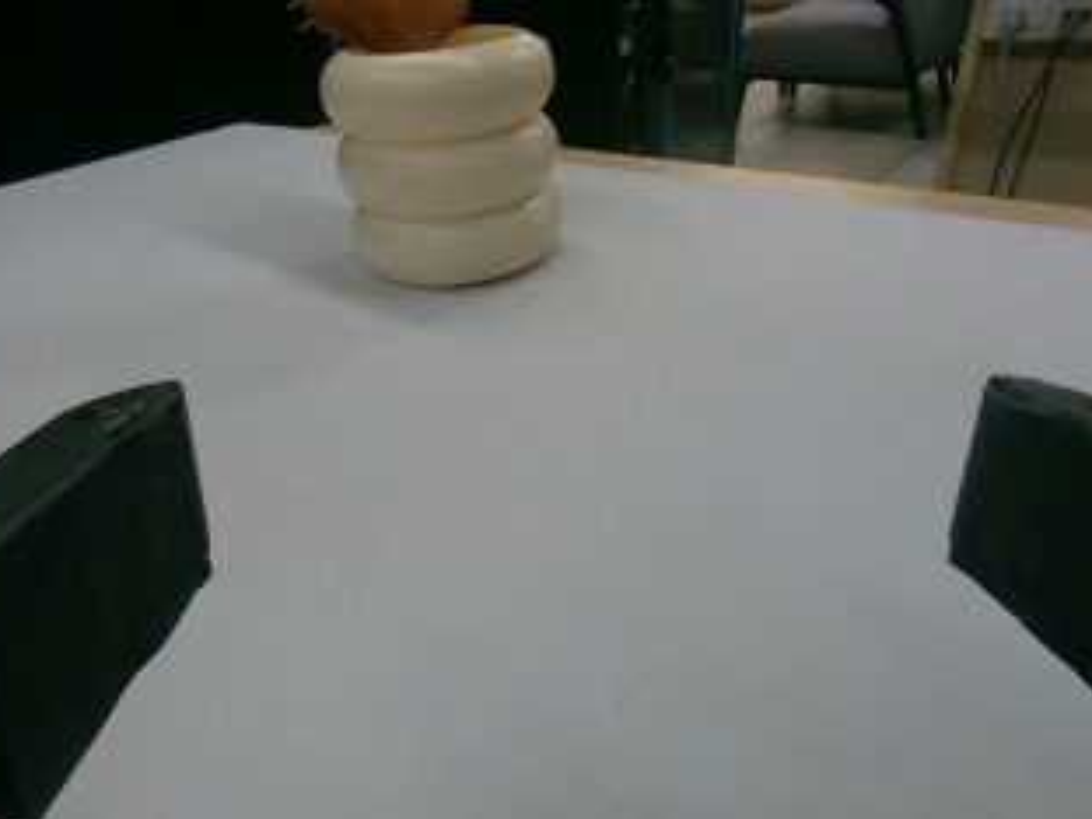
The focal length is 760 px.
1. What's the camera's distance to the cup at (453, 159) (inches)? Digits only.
12.5
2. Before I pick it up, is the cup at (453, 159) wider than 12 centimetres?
No.
